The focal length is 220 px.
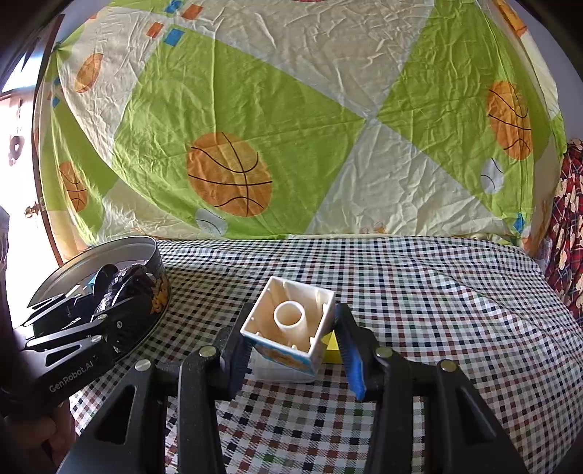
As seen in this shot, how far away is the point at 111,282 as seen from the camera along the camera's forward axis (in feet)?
0.440

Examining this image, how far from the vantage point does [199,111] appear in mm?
299

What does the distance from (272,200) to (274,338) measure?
312mm

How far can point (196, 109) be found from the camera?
11.72 inches

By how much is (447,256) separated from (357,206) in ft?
0.581

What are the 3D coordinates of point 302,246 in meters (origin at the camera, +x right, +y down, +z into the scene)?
(0.016, -0.008, 0.393)

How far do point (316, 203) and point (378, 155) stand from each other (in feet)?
0.432

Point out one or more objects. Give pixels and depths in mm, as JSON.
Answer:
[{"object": "white hollow toy block", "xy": [292, 324], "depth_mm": 94}, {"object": "checked tablecloth", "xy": [437, 310], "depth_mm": 217}]

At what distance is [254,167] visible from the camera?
0.346 metres

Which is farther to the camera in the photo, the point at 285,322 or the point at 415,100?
the point at 415,100

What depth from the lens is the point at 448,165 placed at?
294mm

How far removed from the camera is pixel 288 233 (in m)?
0.417

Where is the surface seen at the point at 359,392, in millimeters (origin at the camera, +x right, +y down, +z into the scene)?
(23, 49, 64)

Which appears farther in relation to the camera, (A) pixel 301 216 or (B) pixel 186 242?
(B) pixel 186 242

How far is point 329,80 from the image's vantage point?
0.866 ft

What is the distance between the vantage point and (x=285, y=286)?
0.101 meters

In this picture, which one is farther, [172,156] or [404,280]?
[172,156]

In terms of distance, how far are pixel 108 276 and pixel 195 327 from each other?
4.68 inches
